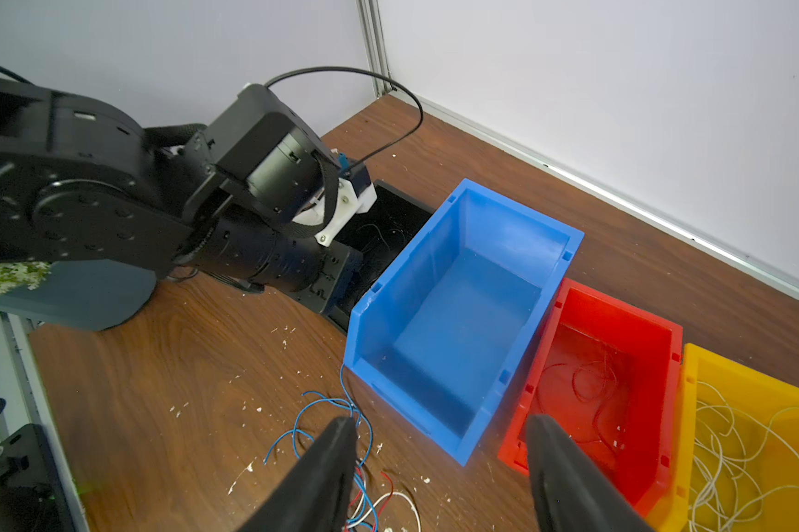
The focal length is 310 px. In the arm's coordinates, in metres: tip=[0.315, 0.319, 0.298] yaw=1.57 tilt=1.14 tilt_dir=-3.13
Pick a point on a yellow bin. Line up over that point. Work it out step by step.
Yellow bin: at (759, 395)
Spot straight below the gripper: (437, 495)
Gap right in the image: about 0.304 m
Gap up in the image: about 0.070 m
Image right, in the arm's axes = (cos(yaw), sin(yaw)) = (cos(1.57), sin(1.57)) = (0.001, 1.000)
Image up, in the arm's axes = (-sin(yaw), cos(yaw)) = (-1.000, 0.001)
Move = gap right * image right + gap up * image up = 0.304 * (0.001, 1.000) + 0.070 * (-1.000, 0.001) = (-0.070, 0.304) m
Target = tip + move = (0.315, 0.319) + (-0.070, 0.304) = (0.245, 0.623) m
Distance to move = sqrt((-0.070)^2 + 0.304^2) = 0.312 m
Already lined up (within 0.02 m)? 0.312 >= 0.02, so no
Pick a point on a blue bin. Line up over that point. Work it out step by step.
Blue bin: at (448, 314)
Spot straight below the gripper: (437, 495)
Gap right in the image: about 0.018 m
Gap up in the image: about 0.185 m
Image right, in the arm's axes = (cos(yaw), sin(yaw)) = (cos(1.57), sin(1.57)) = (0.001, 1.000)
Image up, in the arm's axes = (-sin(yaw), cos(yaw)) = (-1.000, 0.001)
Move = gap right * image right + gap up * image up = 0.018 * (0.001, 1.000) + 0.185 * (-1.000, 0.001) = (-0.185, 0.018) m
Target = tip + move = (0.315, 0.319) + (-0.185, 0.018) = (0.130, 0.337) m
Distance to move = sqrt((-0.185)^2 + 0.018^2) = 0.186 m
Already lined up (within 0.02 m)? 0.186 >= 0.02, so no
